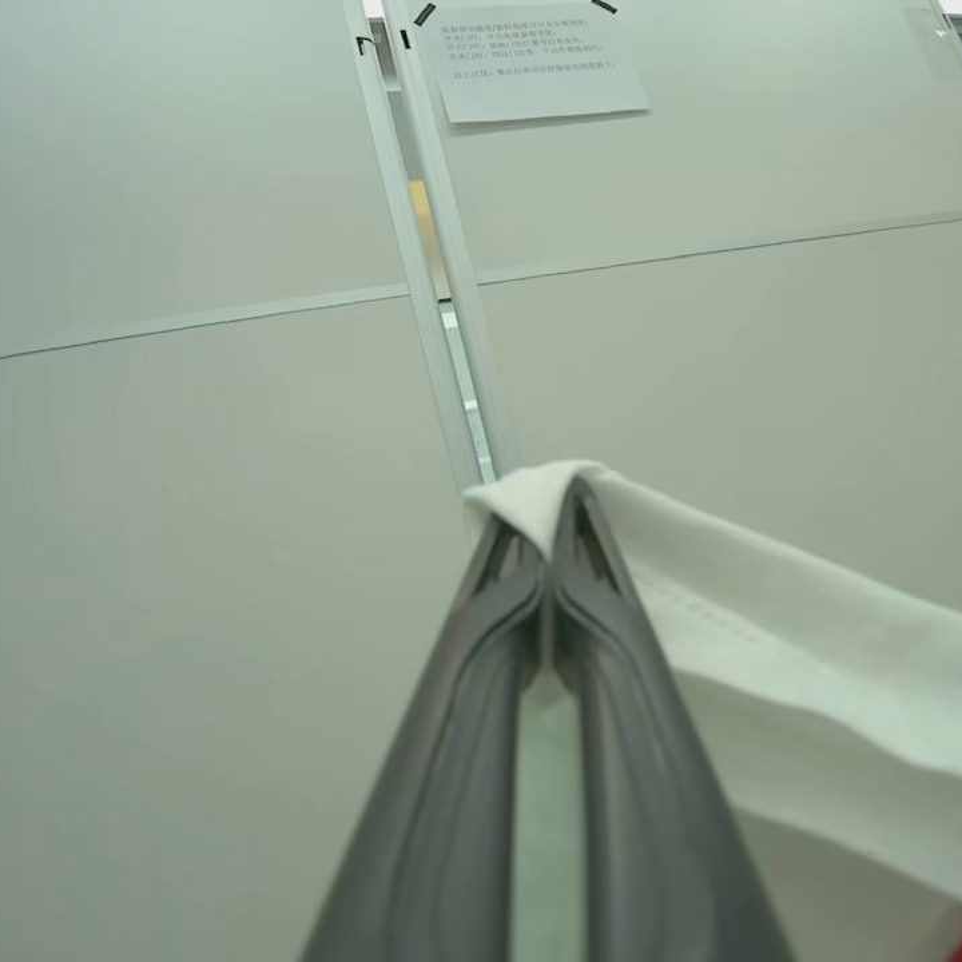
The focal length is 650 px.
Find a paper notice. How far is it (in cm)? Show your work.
Location: (537, 62)
Edge pixels: (423, 66), (626, 57)
Apparent size = sqrt((626 - 423)^2 + (66 - 57)^2) = 203 px
Actual size ≈ 30.1 cm
Depth = focal length * actual size / apparent size = 650 * 30.1 / 203 = 96.4 cm
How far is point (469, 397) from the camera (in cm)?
80.9
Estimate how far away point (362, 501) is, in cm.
75.4
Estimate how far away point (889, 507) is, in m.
0.856
